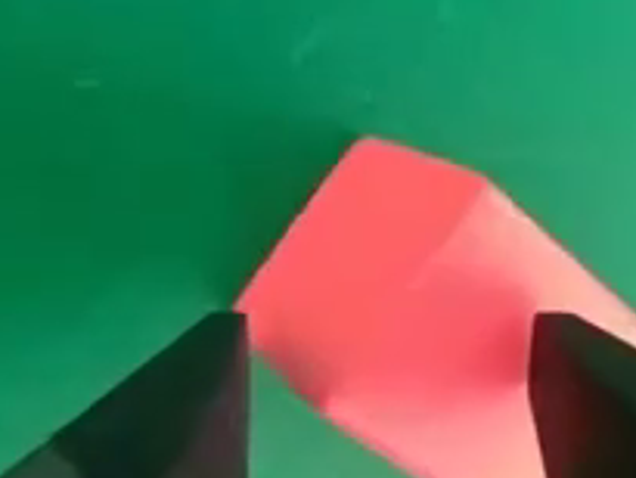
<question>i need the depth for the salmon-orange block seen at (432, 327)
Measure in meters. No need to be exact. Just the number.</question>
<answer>0.11</answer>
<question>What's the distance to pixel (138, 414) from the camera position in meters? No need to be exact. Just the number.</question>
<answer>0.08</answer>
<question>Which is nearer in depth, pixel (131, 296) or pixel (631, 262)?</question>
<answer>pixel (131, 296)</answer>
